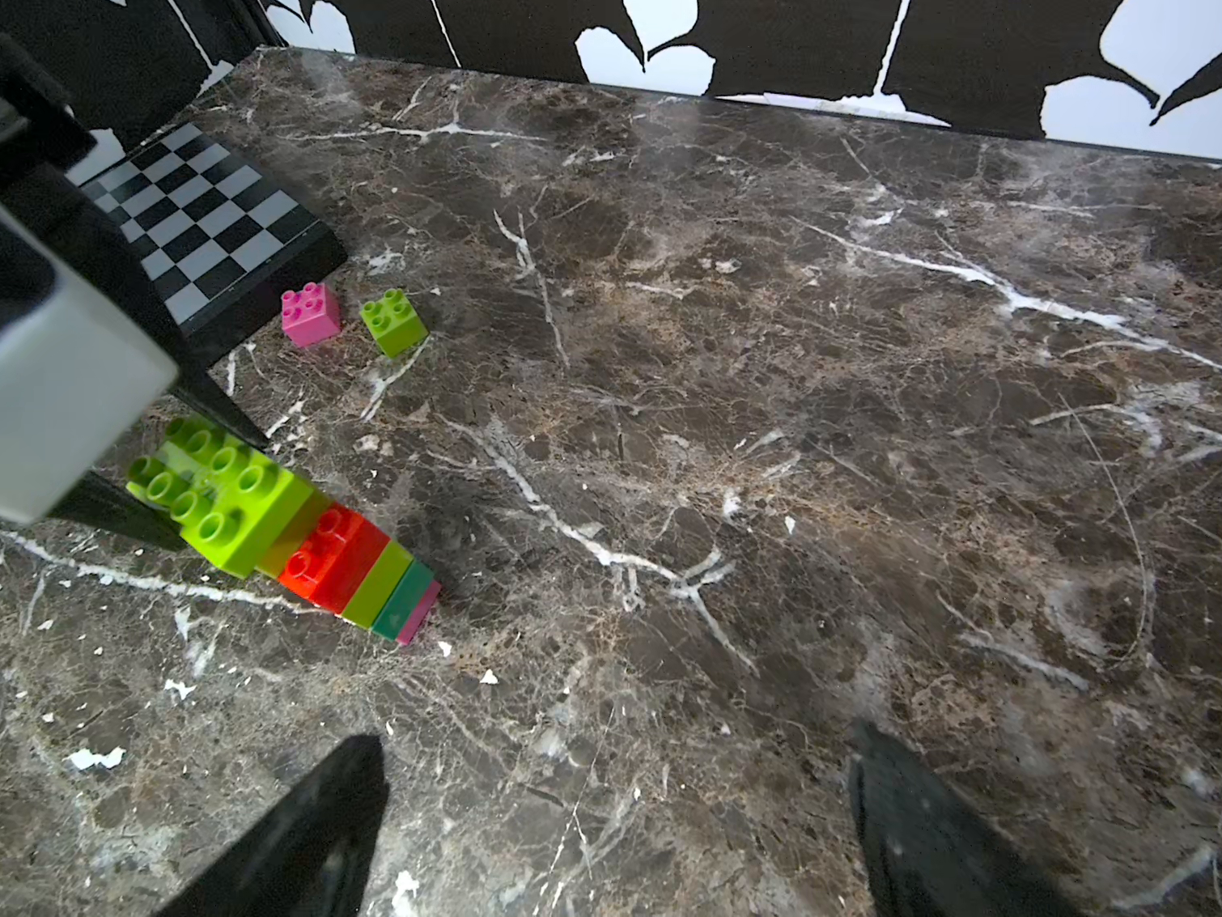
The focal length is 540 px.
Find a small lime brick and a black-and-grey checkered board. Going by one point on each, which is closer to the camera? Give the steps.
Small lime brick: at (390, 318), depth ≈ 36.5 cm
Black-and-grey checkered board: at (207, 220), depth ≈ 43.8 cm
Depths: 36.5 < 43.8
Answer: small lime brick
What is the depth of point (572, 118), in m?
0.483
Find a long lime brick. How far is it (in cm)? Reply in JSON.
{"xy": [374, 591], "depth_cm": 21.7}
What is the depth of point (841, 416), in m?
0.302
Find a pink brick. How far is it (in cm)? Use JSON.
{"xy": [428, 598], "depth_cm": 26.4}
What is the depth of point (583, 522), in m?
0.294
